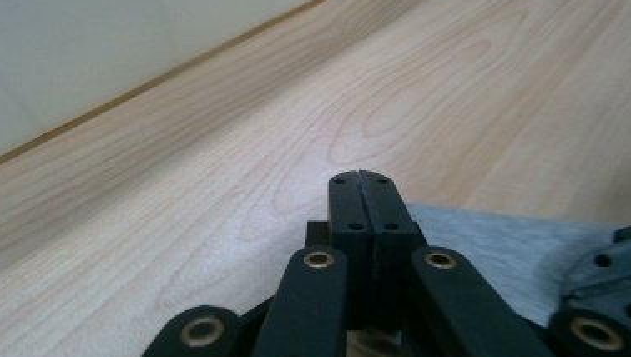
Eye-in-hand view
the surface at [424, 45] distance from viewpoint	189 mm
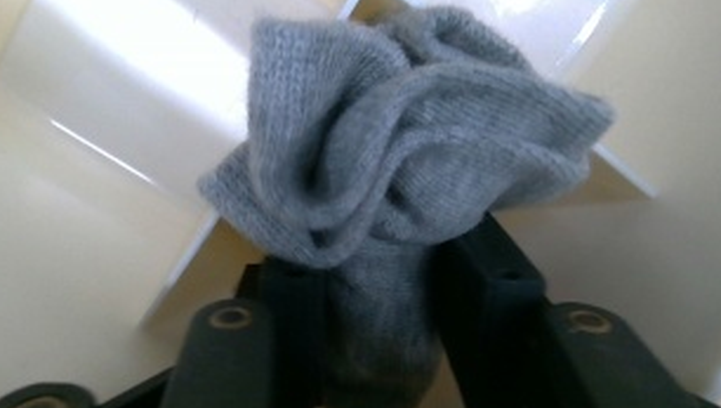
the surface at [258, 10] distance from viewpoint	117 mm
